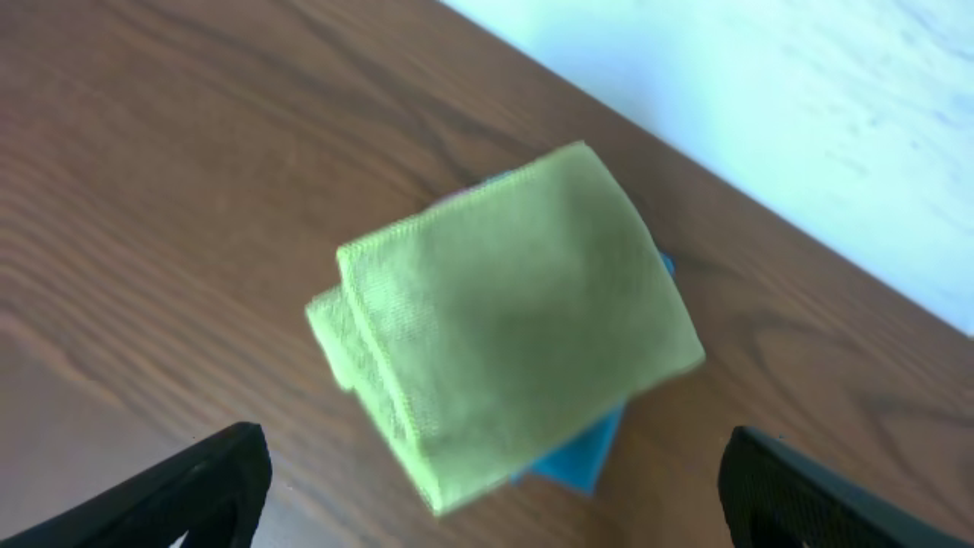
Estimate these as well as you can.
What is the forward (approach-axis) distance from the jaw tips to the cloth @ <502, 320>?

11.3 cm.

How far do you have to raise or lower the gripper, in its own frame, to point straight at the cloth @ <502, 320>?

4.0 cm down.

